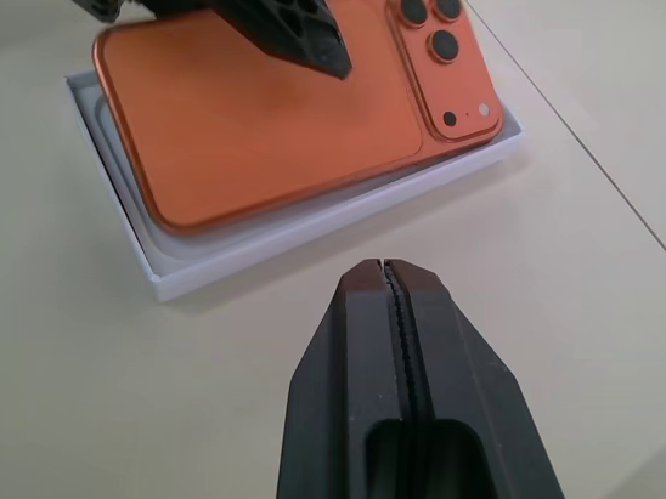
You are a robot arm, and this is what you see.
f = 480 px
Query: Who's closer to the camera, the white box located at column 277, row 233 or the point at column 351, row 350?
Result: The point at column 351, row 350
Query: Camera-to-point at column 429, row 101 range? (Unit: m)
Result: About 0.201 m
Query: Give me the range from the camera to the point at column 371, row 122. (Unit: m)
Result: About 0.189 m
